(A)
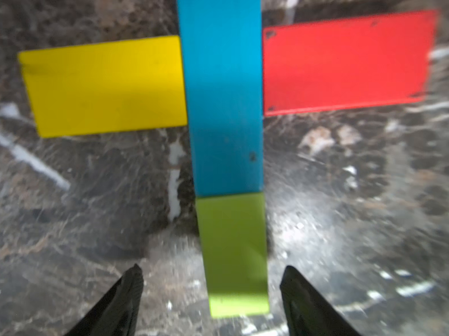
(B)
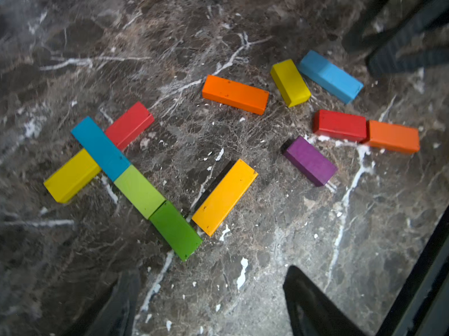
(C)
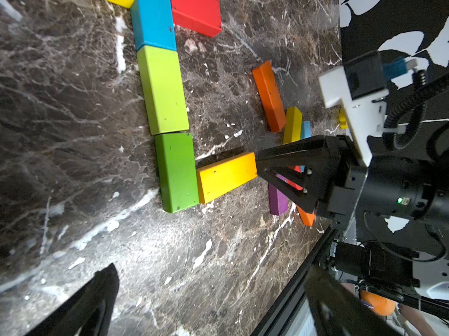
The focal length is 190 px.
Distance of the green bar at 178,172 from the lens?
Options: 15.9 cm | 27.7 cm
15.9 cm
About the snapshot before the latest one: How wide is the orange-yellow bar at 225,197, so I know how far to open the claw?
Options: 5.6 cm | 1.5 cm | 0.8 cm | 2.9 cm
2.9 cm
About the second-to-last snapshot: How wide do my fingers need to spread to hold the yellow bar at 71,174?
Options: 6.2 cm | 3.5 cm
3.5 cm
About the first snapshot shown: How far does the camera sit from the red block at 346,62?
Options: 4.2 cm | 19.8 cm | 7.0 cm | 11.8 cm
7.0 cm
